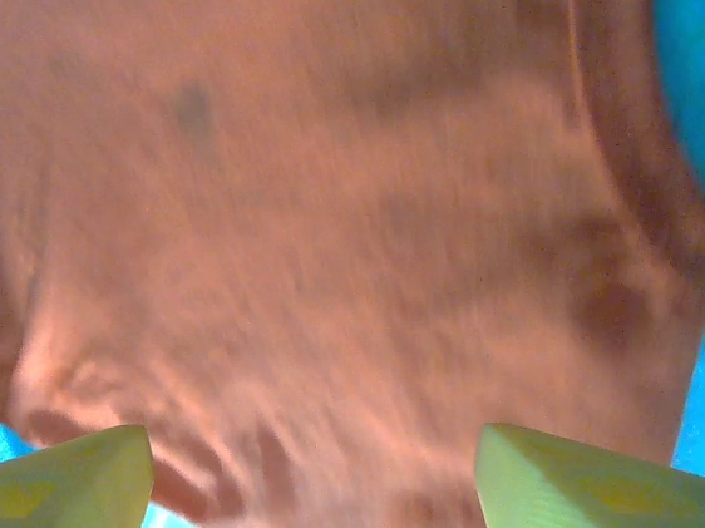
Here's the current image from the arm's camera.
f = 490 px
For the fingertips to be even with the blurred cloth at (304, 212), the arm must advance 9.0 cm.
